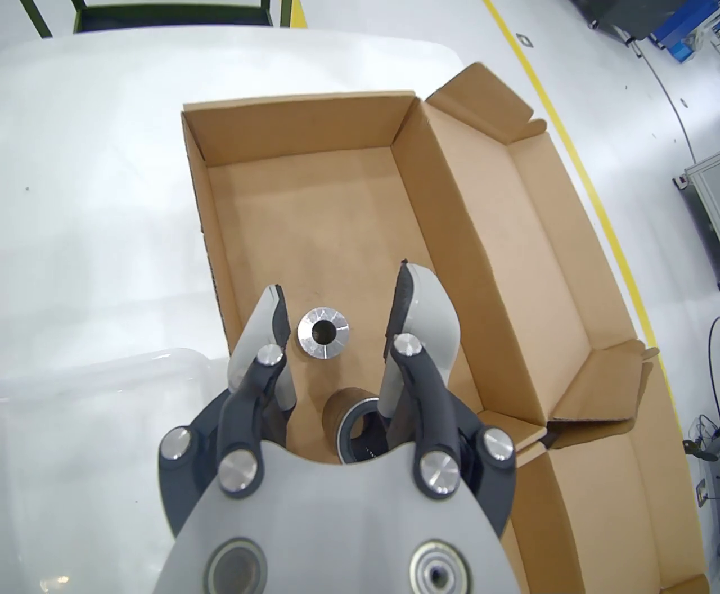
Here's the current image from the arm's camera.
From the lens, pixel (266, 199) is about 26.2 cm away.
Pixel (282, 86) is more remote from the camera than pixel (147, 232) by 6.7 cm.
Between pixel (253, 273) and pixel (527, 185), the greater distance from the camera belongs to pixel (527, 185).
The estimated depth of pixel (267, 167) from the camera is 27.0 cm.
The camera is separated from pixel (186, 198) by 25.1 cm.
